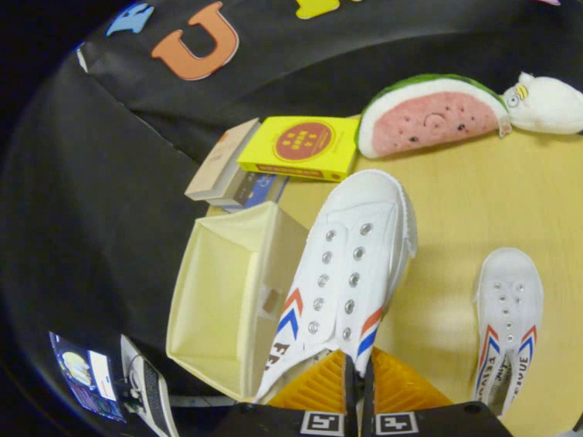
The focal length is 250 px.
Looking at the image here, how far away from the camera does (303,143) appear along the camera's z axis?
52.9cm

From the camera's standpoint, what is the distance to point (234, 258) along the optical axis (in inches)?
19.13

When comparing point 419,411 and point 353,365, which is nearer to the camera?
point 419,411

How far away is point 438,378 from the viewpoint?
7.87 inches

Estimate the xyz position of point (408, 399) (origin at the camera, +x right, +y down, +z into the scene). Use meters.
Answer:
(0.039, 0.082, 0.064)

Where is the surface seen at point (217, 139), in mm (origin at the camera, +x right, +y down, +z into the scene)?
(-319, -360, 929)

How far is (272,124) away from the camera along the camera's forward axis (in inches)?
23.57

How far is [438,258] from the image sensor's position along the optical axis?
0.961 ft

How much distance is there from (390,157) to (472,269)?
292mm

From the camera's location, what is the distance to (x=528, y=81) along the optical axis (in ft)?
0.744

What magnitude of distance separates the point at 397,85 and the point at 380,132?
114mm

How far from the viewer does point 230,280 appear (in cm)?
46.6

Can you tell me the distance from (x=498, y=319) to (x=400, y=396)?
0.203 m

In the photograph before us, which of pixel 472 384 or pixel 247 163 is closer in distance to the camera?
pixel 472 384

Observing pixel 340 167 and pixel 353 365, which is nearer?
pixel 353 365

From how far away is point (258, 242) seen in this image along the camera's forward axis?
446 millimetres

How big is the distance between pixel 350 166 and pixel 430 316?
34.2 cm

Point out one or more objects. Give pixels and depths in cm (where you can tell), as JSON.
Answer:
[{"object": "open cream fabric storage box", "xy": [215, 302], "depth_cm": 42.5}, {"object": "watermelon-slice plush", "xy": [433, 115], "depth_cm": 33.9}, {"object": "white plush toy", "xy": [547, 105], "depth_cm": 20.2}, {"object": "wooden table", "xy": [559, 209], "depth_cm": 20.3}, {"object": "yellow book", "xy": [302, 147], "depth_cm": 52.2}, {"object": "monitor", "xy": [86, 375]}]
